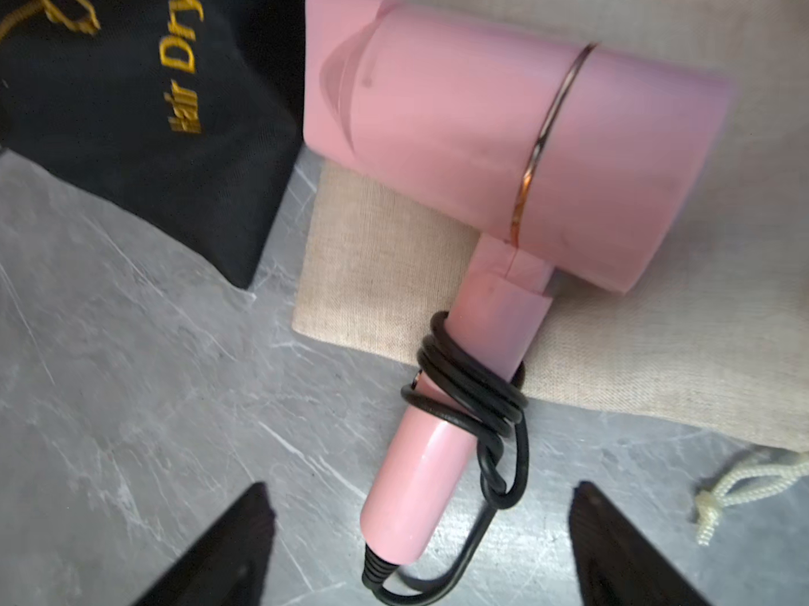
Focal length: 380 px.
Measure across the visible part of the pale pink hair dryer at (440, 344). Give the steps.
Physical span: about 22.4 cm
Endpoints: (375, 595), (522, 31)
Span in pixels = sqrt((522 - 375)^2 + (595 - 31)^2) = 583 px
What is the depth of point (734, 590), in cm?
15.6
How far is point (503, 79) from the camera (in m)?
0.116
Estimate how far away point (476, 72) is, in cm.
11.9
